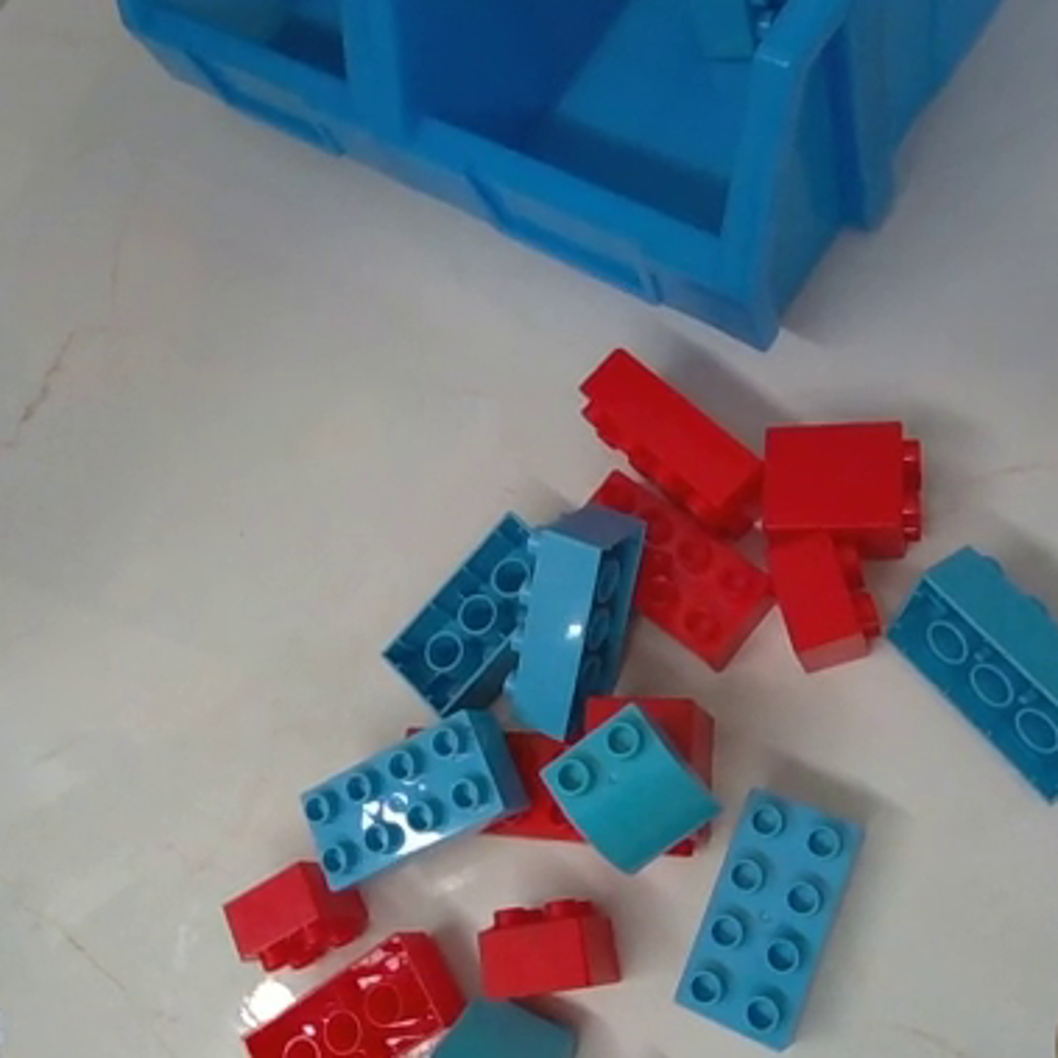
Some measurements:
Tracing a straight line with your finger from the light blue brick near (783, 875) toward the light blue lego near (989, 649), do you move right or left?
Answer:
right
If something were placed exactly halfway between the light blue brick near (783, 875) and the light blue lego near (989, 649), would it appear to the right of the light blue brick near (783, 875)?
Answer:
yes
